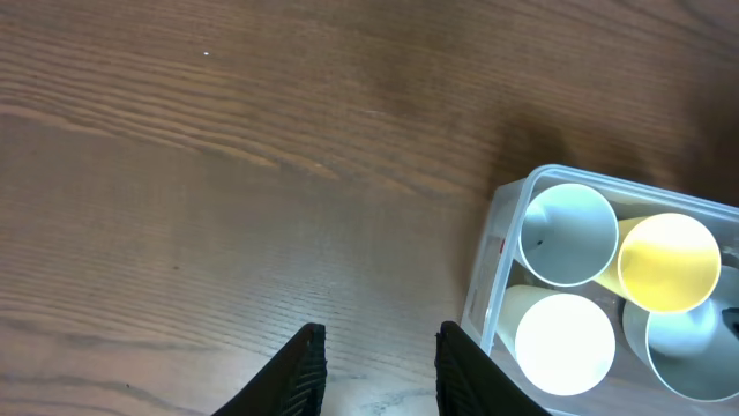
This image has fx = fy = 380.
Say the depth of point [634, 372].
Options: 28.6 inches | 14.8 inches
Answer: 14.8 inches
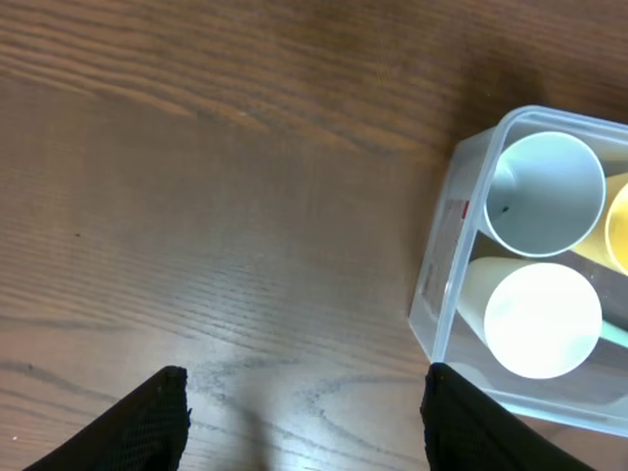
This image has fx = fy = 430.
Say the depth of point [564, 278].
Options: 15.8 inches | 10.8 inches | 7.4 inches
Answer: 10.8 inches
